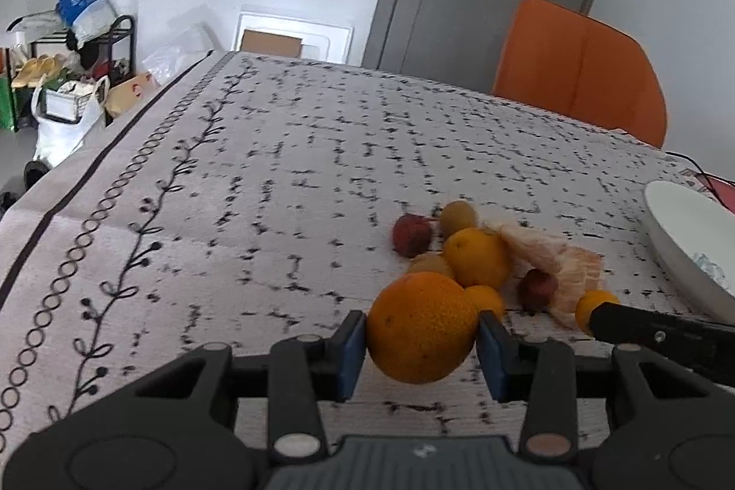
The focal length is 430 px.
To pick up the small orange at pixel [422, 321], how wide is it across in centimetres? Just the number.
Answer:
3.8
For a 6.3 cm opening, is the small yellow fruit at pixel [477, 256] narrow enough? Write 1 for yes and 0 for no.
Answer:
1
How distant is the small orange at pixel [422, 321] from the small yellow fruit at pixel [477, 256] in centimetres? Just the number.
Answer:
9.3
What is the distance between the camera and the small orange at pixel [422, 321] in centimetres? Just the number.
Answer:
13.0
